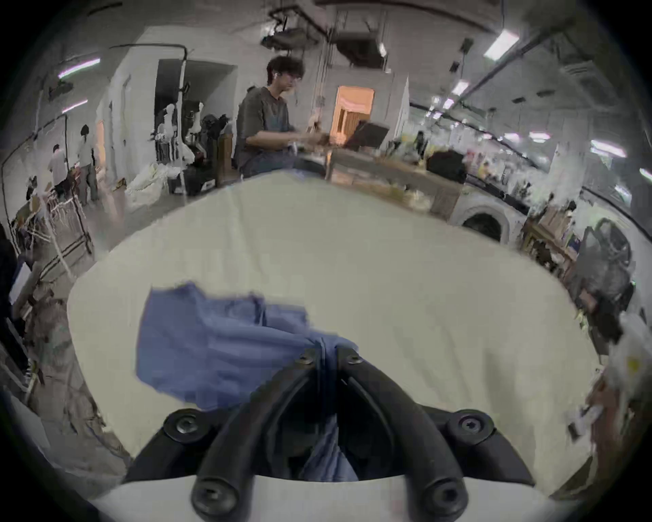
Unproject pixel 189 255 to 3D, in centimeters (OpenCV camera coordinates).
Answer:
(-29.5, -1.3, 35.0)

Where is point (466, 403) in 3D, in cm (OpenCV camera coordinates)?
(22.9, 23.1, 20.2)

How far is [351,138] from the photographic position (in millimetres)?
885

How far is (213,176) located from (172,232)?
87.70 inches

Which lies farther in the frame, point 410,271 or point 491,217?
point 491,217

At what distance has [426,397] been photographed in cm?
21.7

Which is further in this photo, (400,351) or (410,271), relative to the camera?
(410,271)

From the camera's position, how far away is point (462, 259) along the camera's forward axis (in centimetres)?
57.2

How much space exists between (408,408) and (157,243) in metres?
0.544

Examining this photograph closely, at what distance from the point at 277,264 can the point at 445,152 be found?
1.249m

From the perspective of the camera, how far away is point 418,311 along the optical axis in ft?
1.146

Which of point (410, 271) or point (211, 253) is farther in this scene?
point (410, 271)

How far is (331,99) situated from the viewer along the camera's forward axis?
4.477m

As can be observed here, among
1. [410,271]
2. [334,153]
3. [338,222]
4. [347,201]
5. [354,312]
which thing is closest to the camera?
[354,312]

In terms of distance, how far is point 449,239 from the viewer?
69.2 centimetres

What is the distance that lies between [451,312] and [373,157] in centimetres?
85.7

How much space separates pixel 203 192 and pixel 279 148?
5.373 feet

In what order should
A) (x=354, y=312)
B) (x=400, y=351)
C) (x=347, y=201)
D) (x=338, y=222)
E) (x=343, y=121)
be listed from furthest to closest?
1. (x=343, y=121)
2. (x=347, y=201)
3. (x=338, y=222)
4. (x=354, y=312)
5. (x=400, y=351)

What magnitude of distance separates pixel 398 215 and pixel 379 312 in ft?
1.829

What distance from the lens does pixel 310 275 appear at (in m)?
0.379

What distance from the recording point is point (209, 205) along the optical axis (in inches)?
21.05

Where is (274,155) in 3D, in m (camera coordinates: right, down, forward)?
(-0.331, -0.673, 1.086)

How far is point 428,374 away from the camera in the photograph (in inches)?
9.72
